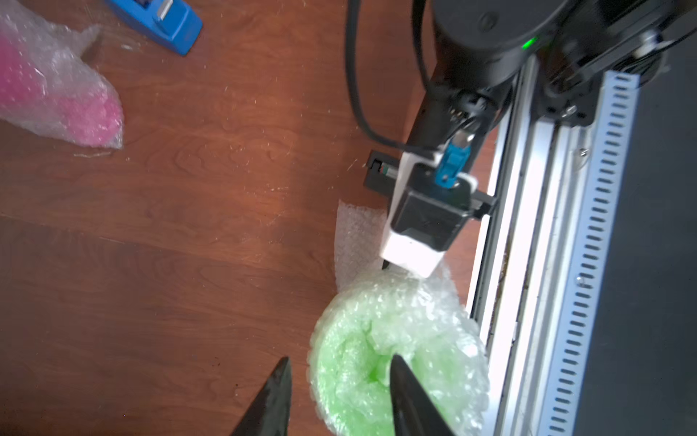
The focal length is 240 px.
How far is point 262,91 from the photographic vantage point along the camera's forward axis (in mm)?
316

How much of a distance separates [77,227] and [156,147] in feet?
0.489

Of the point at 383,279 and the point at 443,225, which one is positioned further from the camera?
the point at 383,279

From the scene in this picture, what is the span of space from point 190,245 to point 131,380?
0.608ft

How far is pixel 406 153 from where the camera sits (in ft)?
0.474

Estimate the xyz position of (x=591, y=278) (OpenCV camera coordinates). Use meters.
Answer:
(0.305, 0.062, 0.299)

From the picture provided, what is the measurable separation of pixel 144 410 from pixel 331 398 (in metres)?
0.337

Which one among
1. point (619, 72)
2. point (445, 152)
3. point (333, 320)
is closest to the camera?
point (445, 152)

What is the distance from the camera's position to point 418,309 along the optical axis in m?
0.138

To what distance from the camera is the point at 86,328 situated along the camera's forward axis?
0.326 meters

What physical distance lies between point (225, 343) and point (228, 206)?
0.166 meters

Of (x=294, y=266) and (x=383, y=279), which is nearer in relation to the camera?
(x=383, y=279)

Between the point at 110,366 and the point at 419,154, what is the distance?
0.452 meters

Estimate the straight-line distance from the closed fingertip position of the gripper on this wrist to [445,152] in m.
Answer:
0.094

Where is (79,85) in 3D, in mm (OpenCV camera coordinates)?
(-302, -148, 279)

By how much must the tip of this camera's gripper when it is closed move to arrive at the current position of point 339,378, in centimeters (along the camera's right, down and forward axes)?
(-0.3, 3.7, 5.2)

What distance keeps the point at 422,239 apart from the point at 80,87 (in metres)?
0.406

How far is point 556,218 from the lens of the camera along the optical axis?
30.1 cm

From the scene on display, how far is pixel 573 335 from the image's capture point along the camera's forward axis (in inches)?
11.76

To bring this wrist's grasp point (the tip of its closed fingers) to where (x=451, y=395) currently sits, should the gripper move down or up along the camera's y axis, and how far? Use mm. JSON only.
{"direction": "down", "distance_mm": 41}

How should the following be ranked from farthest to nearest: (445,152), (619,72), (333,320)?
(619,72) > (333,320) > (445,152)

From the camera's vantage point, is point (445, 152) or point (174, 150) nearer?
point (445, 152)

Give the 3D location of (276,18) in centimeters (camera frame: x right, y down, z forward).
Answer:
(-8.8, -24.9, 31.6)

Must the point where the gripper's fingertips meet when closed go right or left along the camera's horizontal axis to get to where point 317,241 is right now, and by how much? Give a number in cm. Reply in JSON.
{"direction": "left", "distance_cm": 3.3}

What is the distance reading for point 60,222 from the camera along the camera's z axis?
1.084 ft

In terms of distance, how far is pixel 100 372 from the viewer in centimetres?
32.4

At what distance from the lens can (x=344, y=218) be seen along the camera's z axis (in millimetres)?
310
